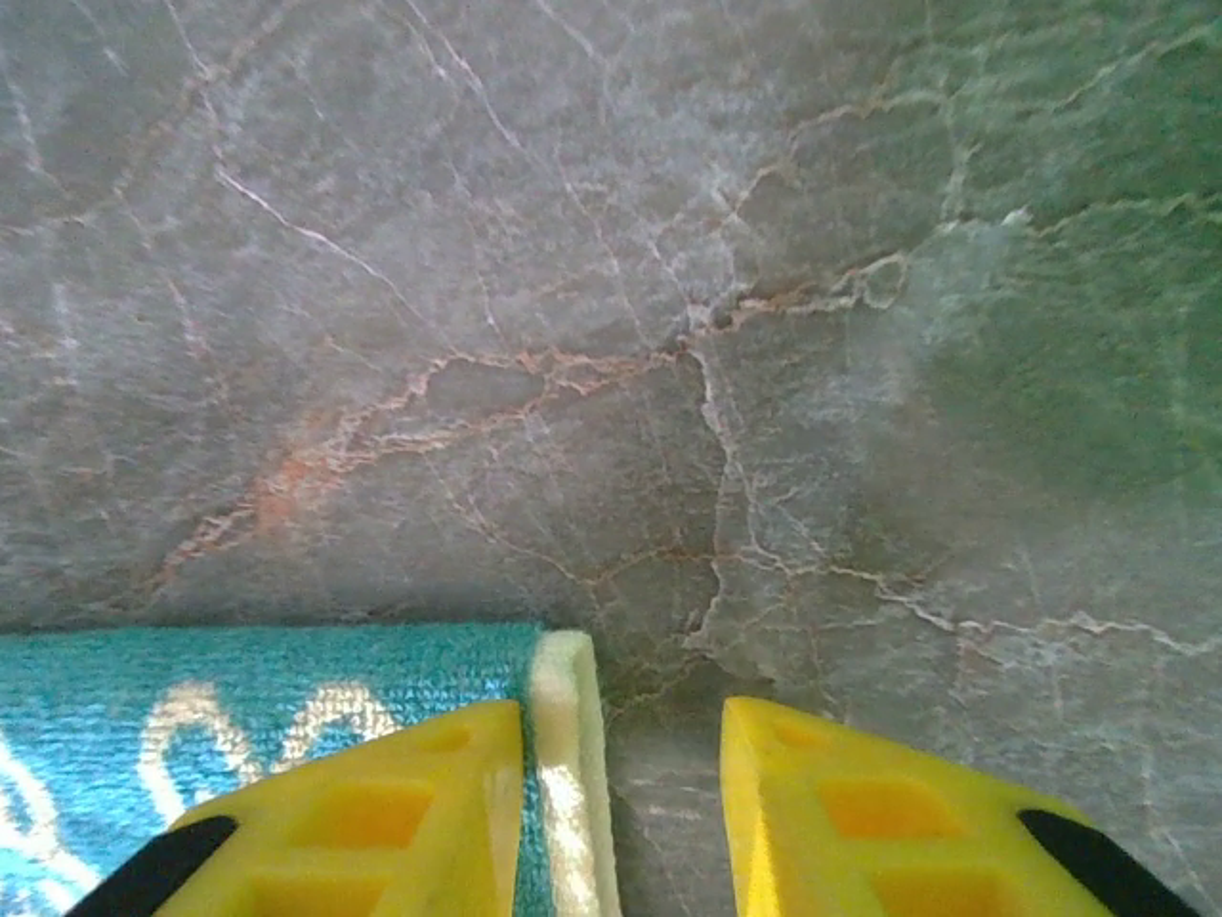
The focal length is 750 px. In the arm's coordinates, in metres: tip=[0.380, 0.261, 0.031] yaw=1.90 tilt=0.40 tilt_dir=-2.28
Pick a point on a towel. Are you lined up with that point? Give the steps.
Towel: at (128, 726)
Spot straight below the gripper: (636, 700)
Offset right in the image ≈ -0.071 m
Offset up in the image ≈ -0.004 m
Image right, in the arm's axes = (cos(yaw), sin(yaw)) = (cos(1.90), sin(1.90)) = (-0.323, 0.946)
Image up, in the arm's axes = (-sin(yaw), cos(yaw)) = (-0.946, -0.323)
Move = offset right * image right + offset up * image up = -0.071 * (-0.323, 0.946) + (-0.004) * (-0.946, -0.323) = (0.027, -0.066) m
Goal = tip + move = (0.380, 0.261) + (0.027, -0.066) = (0.407, 0.195) m
Length of the move = sqrt(0.027^2 + (-0.066)^2) = 0.071 m
Lined up (within 0.02 m)? 0.071 >= 0.02, so no
